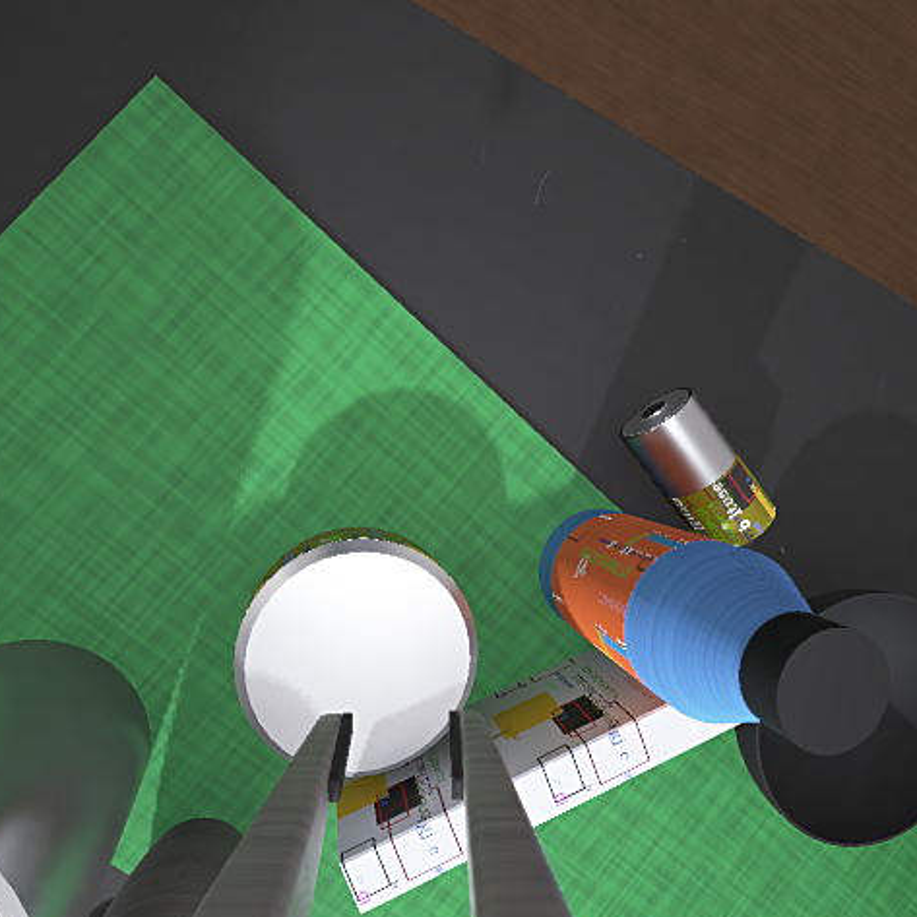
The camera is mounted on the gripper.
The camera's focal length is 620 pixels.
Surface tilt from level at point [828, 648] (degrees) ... 0°
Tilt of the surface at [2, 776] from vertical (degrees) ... 1°
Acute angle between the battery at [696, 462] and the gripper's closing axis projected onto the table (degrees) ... 51°
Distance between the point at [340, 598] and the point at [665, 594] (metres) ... 0.10 m
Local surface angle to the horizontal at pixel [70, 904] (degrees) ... 89°
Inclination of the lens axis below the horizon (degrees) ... 77°
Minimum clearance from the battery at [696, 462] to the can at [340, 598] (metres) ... 0.09 m
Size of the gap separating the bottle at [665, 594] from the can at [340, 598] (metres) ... 0.04 m
